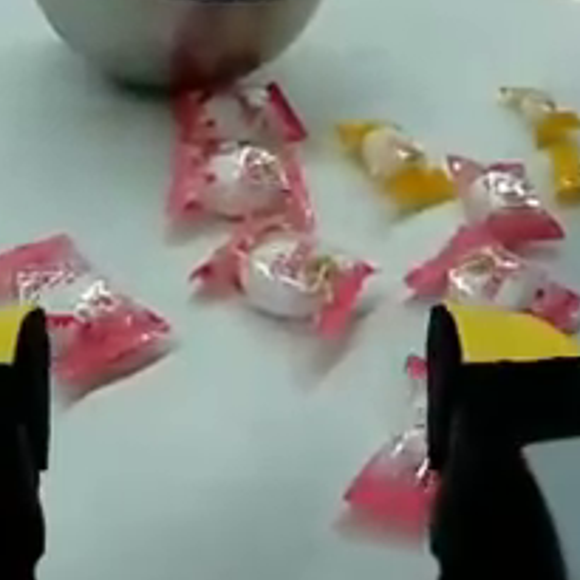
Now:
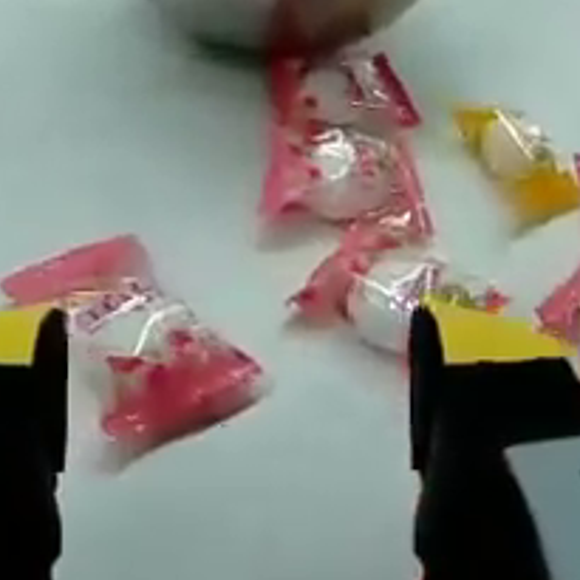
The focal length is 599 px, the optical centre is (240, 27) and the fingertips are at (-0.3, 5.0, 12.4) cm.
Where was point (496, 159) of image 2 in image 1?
[375, 163]
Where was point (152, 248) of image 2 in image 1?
[81, 242]
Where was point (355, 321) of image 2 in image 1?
[246, 291]
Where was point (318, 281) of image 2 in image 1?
[215, 261]
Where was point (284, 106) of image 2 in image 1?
[187, 129]
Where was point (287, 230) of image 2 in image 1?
[190, 225]
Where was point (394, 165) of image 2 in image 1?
[281, 170]
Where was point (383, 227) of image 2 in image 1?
[272, 220]
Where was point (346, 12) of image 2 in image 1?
[235, 50]
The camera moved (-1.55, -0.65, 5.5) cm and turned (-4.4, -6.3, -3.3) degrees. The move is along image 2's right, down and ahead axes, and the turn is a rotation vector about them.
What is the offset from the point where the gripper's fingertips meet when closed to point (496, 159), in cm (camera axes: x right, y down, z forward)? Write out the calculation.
Same point in image 1: (375, 163)
Lens distortion: too large to triangulate
Depth by eye: about 25.4 cm
Right of the camera: about 11.8 cm
Down from the camera: about 6.1 cm
From the fingertips = (right, down, depth) - fingertips = (11.8, 6.1, 25.4) - (-0.3, 5.0, 12.4) = (12.1, 1.1, 13.0) cm
If I closed now, would that point be between the fingertips? no
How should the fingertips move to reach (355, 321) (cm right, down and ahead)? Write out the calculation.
Same point in image 1: (246, 291)
Lens distortion: too large to triangulate
Depth by eye: about 17.3 cm
Right of the camera: about 3.7 cm
Down from the camera: about 9.4 cm
From the fingertips = (right, down, depth) - fingertips = (3.7, 9.4, 17.3) - (-0.3, 5.0, 12.4) = (4.0, 4.4, 4.9) cm
If I closed now, would that point be between the fingertips? no
